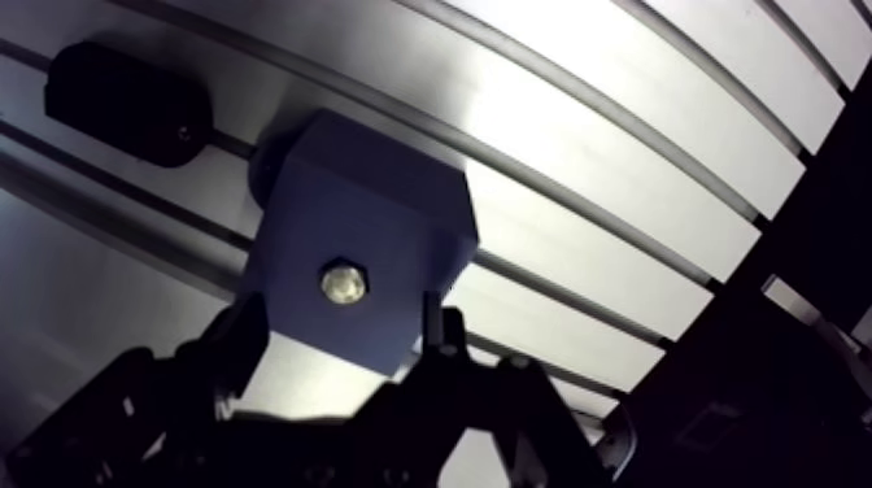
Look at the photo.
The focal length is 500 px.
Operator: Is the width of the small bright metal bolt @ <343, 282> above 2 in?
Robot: nope
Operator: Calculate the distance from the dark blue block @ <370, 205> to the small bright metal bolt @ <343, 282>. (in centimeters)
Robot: 3.1 cm
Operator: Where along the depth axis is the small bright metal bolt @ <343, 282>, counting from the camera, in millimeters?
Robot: 182 mm
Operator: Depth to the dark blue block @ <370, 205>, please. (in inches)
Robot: 6.7 in
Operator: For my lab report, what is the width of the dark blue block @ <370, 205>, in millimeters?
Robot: 73 mm
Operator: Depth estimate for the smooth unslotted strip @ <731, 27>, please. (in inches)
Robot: 7.8 in
